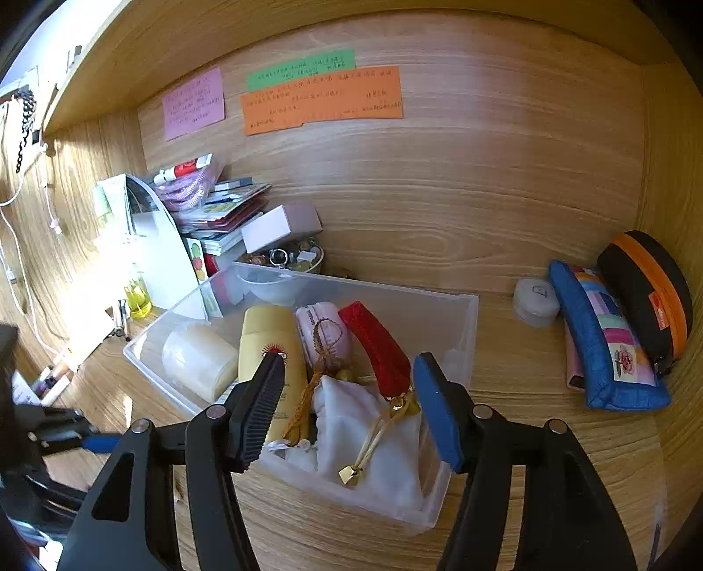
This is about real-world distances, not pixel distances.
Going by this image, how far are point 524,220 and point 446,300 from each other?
167 millimetres

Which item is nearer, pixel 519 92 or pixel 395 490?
pixel 395 490

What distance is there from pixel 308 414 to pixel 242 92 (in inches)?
15.00

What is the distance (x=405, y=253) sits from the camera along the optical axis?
0.33 meters

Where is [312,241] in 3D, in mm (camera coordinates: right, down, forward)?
(-45, -67, 349)

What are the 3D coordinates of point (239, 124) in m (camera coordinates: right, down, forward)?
(-0.148, -0.232, 0.299)

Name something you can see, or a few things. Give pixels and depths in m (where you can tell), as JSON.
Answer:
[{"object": "white box", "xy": [281, 226], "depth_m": 0.285}, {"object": "white drawstring bag", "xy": [369, 435], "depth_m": 0.122}, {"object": "blue pencil case", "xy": [606, 352]}, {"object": "black-and-orange case", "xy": [646, 290]}, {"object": "small white jar", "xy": [536, 303], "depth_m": 0.254}, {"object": "red pouch", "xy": [378, 347]}]

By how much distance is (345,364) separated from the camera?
0.664ft

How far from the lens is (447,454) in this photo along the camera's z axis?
0.224 feet

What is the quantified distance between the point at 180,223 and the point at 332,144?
20.5 cm

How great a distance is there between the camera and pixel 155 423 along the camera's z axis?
19.3cm

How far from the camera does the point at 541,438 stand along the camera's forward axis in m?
0.06

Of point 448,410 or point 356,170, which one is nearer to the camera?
point 448,410

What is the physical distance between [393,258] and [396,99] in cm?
19.5

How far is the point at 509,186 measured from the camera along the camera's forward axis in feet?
0.81

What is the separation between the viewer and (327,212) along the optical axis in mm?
339

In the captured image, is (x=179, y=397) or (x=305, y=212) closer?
(x=179, y=397)

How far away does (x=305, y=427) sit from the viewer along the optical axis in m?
0.16
